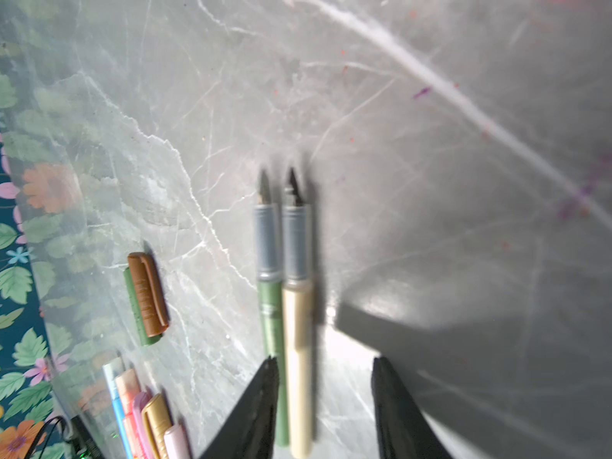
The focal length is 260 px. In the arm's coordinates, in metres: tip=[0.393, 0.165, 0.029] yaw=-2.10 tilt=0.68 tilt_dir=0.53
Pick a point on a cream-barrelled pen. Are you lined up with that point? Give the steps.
Cream-barrelled pen: at (296, 320)
Where the gripper would land if lowered vertically: (342, 347)
Error right in the picture ≈ -0.016 m
Error up in the picture ≈ 0.011 m
Picture right, in the arm's axes = (cos(yaw), sin(yaw)) = (cos(-2.10), sin(-2.10)) = (-0.505, -0.863)
Picture up, in the arm's axes = (-sin(yaw), cos(yaw)) = (0.863, -0.505)
Move = error right × picture right + error up × picture up = -0.016 × (-0.505, -0.863) + 0.011 × (0.863, -0.505) = (0.018, 0.008) m
Target = tip + move = (0.393, 0.165) + (0.018, 0.008) = (0.411, 0.173) m
Distance to move = √(0.018² + 0.008²) = 0.01970 m
Lined up (within 0.02 m)? 0.01970 < 0.02, so yes
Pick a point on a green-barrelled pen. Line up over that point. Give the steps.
Green-barrelled pen: at (273, 316)
Where the gripper would land if lowered vertically: (342, 347)
Error right in the picture ≈ -0.028 m
Error up in the picture ≈ 0.009 m
Picture right, in the arm's axes = (cos(yaw), sin(yaw)) = (cos(-2.10), sin(-2.10)) = (-0.505, -0.863)
Picture up, in the arm's axes = (-sin(yaw), cos(yaw)) = (0.863, -0.505)
Move = error right × picture right + error up × picture up = -0.028 × (-0.505, -0.863) + 0.009 × (0.863, -0.505) = (0.022, 0.020) m
Target = tip + move = (0.393, 0.165) + (0.022, 0.020) = (0.415, 0.185) m
Distance to move = √(0.022² + 0.020²) = 0.030 m
Lined up before moving (within 0.02 m)? 0.030 ≥ 0.02, so no
